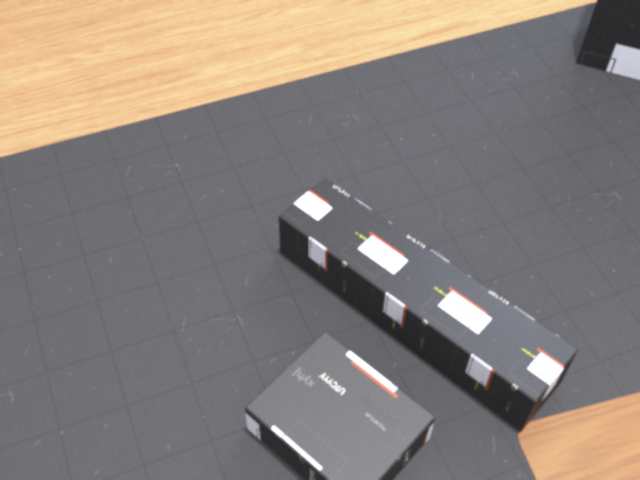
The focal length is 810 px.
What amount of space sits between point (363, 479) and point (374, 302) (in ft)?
0.395

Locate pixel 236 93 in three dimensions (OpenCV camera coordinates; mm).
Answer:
(-176, -309, 1706)

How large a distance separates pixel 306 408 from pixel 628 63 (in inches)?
16.71

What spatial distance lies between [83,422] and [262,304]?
0.136 meters

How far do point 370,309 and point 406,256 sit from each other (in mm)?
43

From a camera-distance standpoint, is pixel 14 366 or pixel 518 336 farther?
pixel 14 366

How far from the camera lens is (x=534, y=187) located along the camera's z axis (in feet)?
2.019

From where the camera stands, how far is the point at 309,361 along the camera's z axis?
1.596ft

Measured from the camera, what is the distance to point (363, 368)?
1.588ft

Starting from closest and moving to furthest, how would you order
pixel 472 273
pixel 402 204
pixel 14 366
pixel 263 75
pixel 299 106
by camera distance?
pixel 14 366
pixel 472 273
pixel 402 204
pixel 299 106
pixel 263 75

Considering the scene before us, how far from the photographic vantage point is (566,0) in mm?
1920

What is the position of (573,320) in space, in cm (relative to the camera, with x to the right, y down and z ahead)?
(17.0, 5.4, 54.2)

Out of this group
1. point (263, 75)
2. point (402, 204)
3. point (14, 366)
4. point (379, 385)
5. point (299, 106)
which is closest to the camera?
point (379, 385)

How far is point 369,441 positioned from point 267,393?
0.215 feet

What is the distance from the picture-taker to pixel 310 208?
0.544 meters

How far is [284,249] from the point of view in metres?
0.565

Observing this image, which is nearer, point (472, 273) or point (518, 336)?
point (518, 336)

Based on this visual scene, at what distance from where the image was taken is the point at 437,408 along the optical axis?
1.646ft

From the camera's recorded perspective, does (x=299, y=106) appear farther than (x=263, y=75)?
No

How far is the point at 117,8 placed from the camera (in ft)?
6.166

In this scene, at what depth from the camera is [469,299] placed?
501 mm

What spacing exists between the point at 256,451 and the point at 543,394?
0.172 metres

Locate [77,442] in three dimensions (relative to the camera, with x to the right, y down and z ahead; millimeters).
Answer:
(-145, 121, 485)
